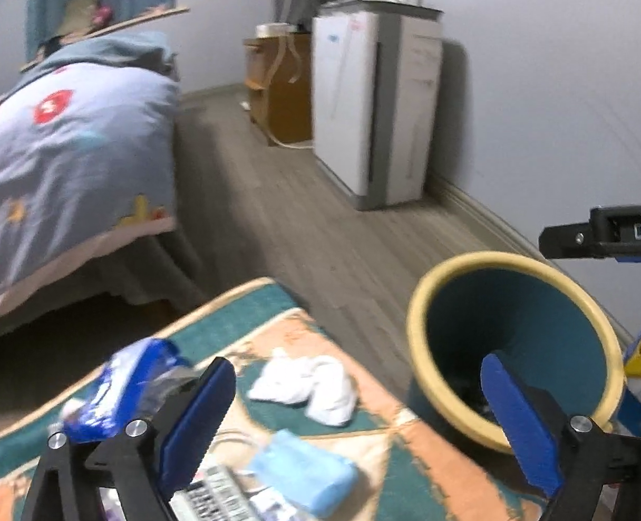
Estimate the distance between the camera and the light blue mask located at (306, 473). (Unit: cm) It's 19.8 centimeters away.
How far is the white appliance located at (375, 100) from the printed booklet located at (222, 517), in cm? approx 83.2 centimeters
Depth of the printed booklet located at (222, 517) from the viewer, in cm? About 16.9 centimeters.
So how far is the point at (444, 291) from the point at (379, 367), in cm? Roughly 25.3 centimeters in a straight line.
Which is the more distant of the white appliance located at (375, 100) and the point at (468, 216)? I'd go with the point at (468, 216).
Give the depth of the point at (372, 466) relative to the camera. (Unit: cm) 22.0 centimeters from the camera.
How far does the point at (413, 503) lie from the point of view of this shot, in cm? I'd estimate 19.1 centimeters.
